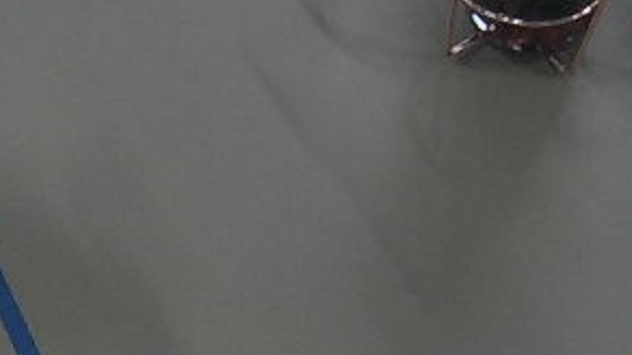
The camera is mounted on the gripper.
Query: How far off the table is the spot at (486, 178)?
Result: 0mm
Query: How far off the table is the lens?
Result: 444mm
